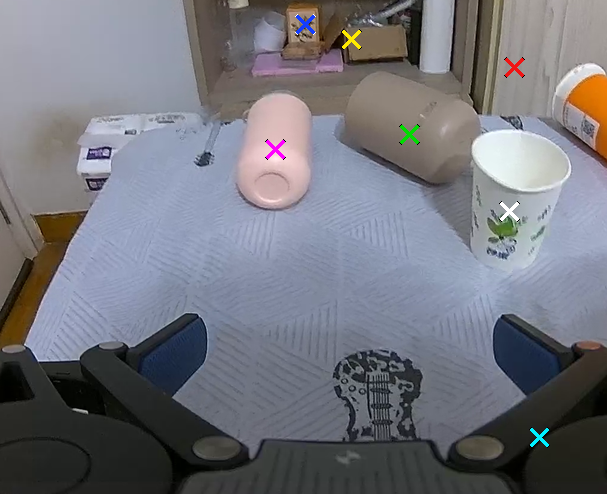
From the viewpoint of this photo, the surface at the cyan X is 0.06 m away.
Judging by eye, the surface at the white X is 0.26 m from the camera.
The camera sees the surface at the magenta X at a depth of 0.34 m.
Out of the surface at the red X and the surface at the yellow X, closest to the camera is the surface at the red X.
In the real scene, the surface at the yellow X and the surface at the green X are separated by 0.54 m, point to point.
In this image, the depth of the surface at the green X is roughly 0.35 m.
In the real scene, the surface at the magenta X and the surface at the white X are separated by 0.18 m, point to point.
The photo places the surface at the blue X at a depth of 0.85 m.
